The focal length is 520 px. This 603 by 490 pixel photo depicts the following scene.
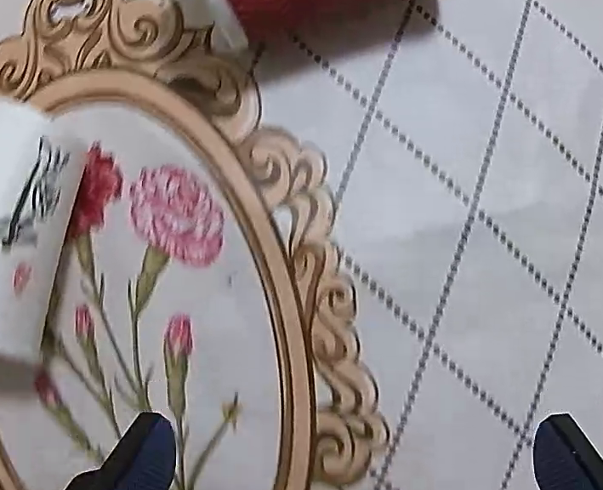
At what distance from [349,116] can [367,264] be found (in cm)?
6.6

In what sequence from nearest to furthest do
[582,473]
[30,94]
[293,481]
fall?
[582,473] → [293,481] → [30,94]

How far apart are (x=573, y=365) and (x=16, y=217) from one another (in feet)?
0.787

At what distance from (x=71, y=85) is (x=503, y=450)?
0.261 m

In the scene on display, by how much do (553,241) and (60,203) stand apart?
0.691 feet

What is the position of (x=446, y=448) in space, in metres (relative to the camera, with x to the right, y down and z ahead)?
(0.061, 0.088, 0.208)

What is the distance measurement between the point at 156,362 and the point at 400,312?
0.343ft

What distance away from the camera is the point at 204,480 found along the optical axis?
204 millimetres

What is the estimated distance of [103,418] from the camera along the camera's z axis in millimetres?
207

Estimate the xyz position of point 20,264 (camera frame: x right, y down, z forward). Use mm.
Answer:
(-100, 5, 167)

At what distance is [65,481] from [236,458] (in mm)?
82

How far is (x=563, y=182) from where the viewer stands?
0.225m

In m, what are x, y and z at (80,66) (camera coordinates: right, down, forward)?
(-0.108, -0.086, 0.228)

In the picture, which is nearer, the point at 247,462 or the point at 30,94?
the point at 247,462

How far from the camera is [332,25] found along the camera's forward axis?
0.761 feet

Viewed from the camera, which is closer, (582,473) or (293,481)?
(582,473)

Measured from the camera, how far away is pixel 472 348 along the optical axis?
214 millimetres

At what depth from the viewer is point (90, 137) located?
0.730 feet

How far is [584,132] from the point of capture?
0.229 metres

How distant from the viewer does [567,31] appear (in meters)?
0.236

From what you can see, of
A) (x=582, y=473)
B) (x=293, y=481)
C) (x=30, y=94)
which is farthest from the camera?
(x=30, y=94)

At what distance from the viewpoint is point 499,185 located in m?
0.224
